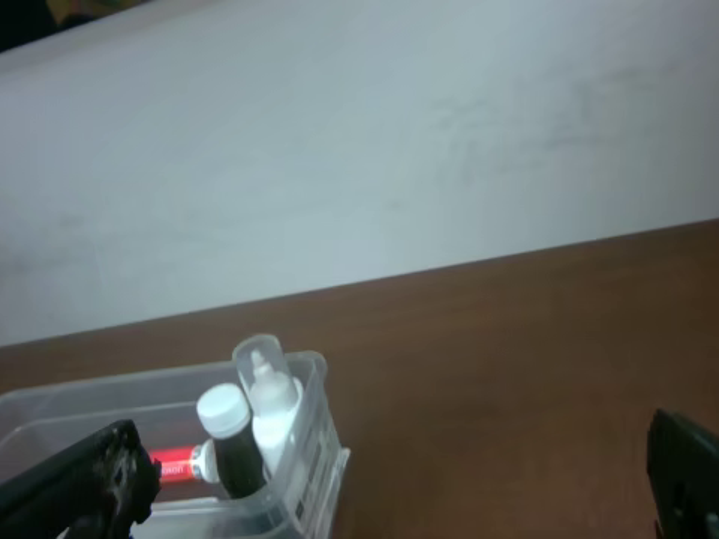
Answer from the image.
is the surface at <644, 162> more distant from the lens than the surface at <119, 355>
Yes or no?
no
Would the surface at <396, 394> be more than 27 cm from the camera in this shot? Yes or no?
yes
Of the surface at <623, 102> and the surface at <352, 244>, which one is farther from the camera?
the surface at <352, 244>
What depth does the camera see the surface at <574, 460> at (cm)?
about 32.8 cm
Is distance camera to the surface at <538, 274> smaller than 100 cm? Yes or no?
yes
